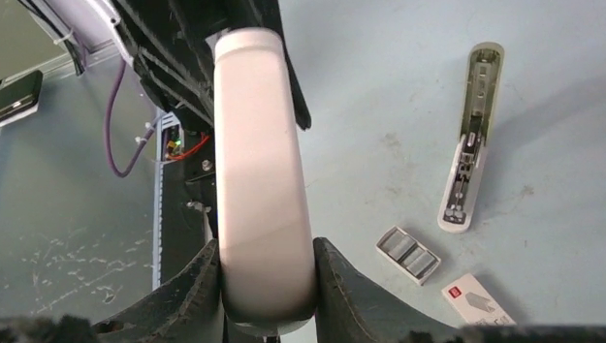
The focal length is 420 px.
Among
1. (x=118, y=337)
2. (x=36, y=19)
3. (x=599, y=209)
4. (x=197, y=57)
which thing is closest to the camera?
(x=118, y=337)

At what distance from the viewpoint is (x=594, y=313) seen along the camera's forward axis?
1.132ft

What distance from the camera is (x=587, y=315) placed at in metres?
0.346

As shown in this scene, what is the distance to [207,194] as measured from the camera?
51.6 centimetres

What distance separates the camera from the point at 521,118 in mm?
462

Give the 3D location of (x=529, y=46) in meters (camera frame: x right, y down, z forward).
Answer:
(0.262, -0.144, 0.510)

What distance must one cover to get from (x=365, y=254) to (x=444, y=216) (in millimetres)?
85

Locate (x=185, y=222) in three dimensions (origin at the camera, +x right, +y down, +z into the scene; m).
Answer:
(-0.145, 0.063, 0.503)

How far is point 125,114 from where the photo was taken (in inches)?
25.84

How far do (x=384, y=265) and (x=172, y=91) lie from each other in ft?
0.899

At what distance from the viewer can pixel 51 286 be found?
0.508m

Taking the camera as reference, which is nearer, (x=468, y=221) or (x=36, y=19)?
(x=468, y=221)

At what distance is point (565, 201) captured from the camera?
40.1cm

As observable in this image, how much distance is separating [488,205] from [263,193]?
351 millimetres

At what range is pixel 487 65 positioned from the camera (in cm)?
38.2

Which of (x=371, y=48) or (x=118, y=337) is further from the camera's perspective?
(x=371, y=48)

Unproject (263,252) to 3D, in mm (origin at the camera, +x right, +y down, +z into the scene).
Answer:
(-12, 23, 118)

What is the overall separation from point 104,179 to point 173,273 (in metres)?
0.213

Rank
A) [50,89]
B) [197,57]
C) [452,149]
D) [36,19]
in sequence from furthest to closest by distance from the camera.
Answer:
[50,89] > [36,19] > [452,149] > [197,57]

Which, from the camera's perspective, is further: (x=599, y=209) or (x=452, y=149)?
(x=452, y=149)

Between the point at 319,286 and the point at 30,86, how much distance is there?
0.836 m

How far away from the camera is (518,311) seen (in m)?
0.359
